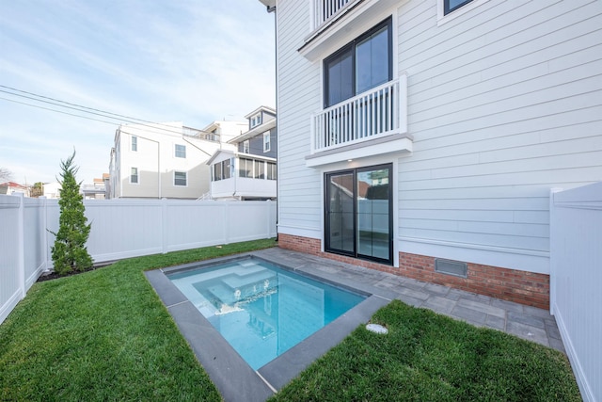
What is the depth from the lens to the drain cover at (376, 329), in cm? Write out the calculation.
Edges: (365, 326), (388, 330)
Real size parallel to the image plane ≈ 27.4 cm
Size in the image = √((388 - 365)² + (330 - 326)²) = 23 px
Focal length ≈ 220 px
Depth = focal length · real size / size in the image = 220 · 27.4 / 23 = 262.1 cm
